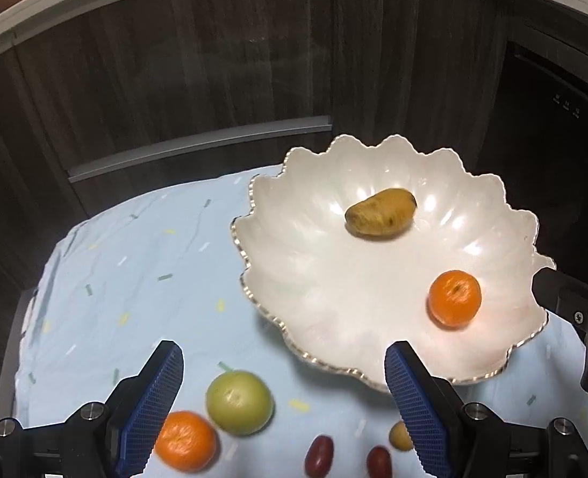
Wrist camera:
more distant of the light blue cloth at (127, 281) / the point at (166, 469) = light blue cloth at (127, 281)
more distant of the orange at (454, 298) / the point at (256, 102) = point at (256, 102)
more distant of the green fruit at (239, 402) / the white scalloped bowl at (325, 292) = white scalloped bowl
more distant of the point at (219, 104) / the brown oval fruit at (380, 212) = point at (219, 104)
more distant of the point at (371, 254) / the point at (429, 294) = point at (371, 254)
